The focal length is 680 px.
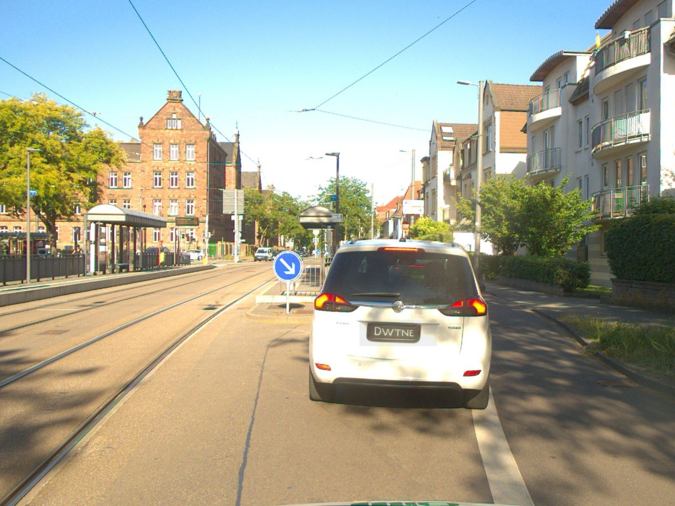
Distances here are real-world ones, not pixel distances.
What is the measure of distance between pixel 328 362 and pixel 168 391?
6.93ft

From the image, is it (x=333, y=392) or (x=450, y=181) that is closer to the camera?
(x=333, y=392)

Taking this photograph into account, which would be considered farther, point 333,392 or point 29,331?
point 29,331

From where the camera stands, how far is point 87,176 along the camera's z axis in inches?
2243

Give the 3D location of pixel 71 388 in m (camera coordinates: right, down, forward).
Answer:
(-2.95, 1.44, 7.72)

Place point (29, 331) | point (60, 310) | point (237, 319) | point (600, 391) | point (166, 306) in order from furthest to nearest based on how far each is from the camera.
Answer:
point (166, 306), point (60, 310), point (237, 319), point (29, 331), point (600, 391)

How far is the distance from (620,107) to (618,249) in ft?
38.9

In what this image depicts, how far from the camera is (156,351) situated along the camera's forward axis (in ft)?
33.9

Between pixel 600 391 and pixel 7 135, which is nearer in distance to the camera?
pixel 600 391

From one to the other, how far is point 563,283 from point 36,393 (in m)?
19.2

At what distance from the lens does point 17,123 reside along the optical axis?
52309 millimetres

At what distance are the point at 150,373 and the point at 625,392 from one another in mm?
5683

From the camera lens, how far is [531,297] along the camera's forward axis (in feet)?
75.2

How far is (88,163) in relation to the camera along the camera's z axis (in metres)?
56.4

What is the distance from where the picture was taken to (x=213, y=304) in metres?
19.4

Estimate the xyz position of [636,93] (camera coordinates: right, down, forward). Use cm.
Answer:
(1184, -601, 2645)

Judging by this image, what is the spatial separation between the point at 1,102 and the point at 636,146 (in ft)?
152

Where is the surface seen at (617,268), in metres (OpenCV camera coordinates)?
(7.83, 0.42, 18.72)

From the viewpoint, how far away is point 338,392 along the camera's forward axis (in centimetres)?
623

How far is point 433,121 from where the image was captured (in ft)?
226

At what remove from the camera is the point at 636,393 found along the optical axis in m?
7.67

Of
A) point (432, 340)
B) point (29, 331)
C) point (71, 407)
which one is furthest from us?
point (29, 331)

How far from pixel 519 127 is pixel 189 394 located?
45.7m
